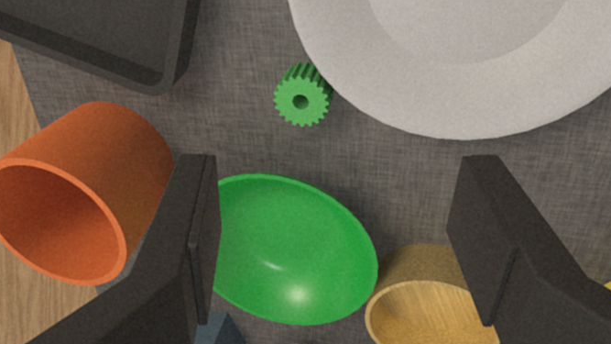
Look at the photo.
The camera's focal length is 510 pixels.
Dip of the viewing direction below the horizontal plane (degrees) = 52
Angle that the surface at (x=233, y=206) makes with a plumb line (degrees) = 60
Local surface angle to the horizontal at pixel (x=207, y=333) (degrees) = 90
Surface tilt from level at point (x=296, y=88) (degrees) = 0
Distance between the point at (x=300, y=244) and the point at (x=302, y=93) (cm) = 12.8
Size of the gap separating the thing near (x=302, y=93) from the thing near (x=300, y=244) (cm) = 3.1
